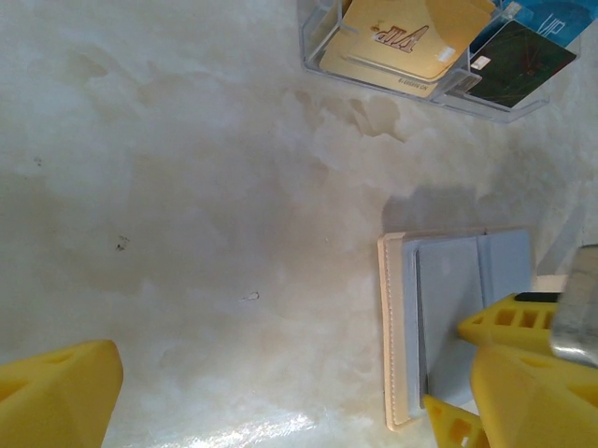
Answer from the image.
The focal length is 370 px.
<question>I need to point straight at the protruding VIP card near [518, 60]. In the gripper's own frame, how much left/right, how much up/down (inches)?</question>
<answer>right by 5.7 and up by 2.6</answer>
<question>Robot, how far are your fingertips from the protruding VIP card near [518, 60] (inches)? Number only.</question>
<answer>9.8</answer>
